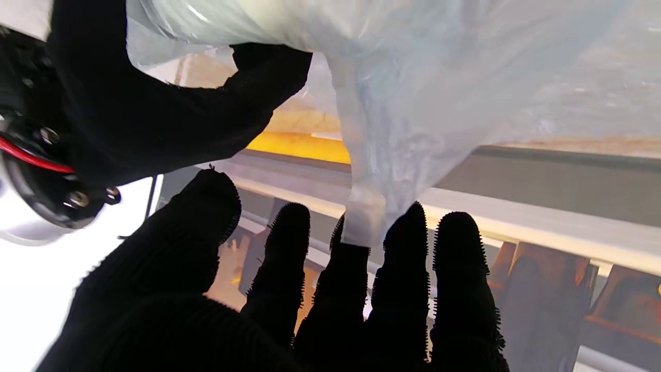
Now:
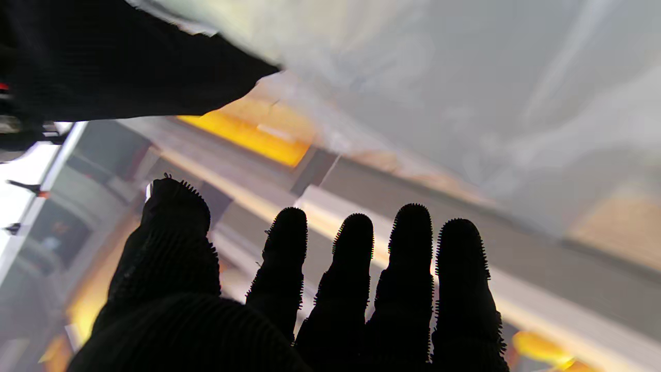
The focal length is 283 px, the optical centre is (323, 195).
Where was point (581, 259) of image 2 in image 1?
out of view
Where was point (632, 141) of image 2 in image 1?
out of view
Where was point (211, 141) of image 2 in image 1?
[272, 161]
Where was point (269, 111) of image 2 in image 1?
[323, 118]
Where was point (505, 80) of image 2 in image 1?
[598, 16]
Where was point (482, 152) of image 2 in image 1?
[573, 98]
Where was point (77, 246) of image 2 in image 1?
hidden
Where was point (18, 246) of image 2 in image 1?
hidden
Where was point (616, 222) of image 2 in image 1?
out of view
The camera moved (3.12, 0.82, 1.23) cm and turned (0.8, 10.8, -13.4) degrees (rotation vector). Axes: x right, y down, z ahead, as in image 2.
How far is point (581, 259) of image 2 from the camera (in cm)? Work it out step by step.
Same point in image 1: out of view, so can't triangulate
Estimated depth ≈ 35.3 cm
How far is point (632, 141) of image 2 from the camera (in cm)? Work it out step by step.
Same point in image 1: out of view, so can't triangulate
Estimated depth ≈ 17.3 cm
